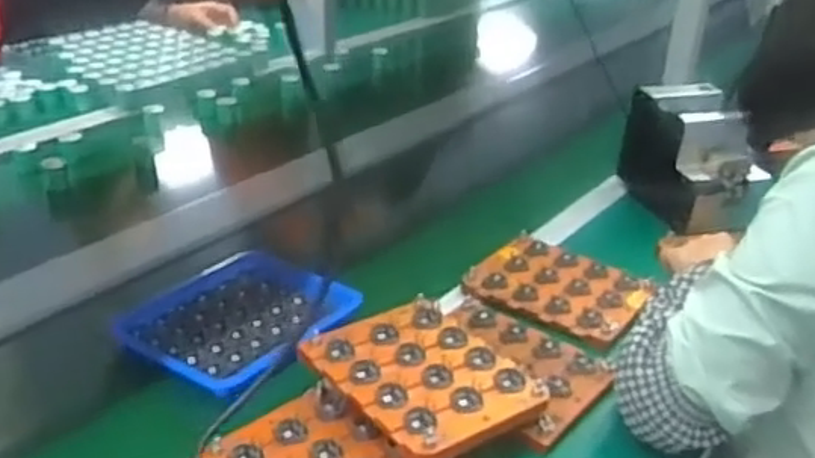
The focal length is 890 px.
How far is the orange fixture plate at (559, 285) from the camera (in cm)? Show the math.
Edge pixels: (480, 261), (634, 320)
Actual size ~ 18.5 cm
Size in the image = sqrt((634 - 480)**2 + (320 - 261)**2) = 165 px
Distance = focal length * actual size / size in the image = 890 * 18.5 / 165 = 99.8 cm
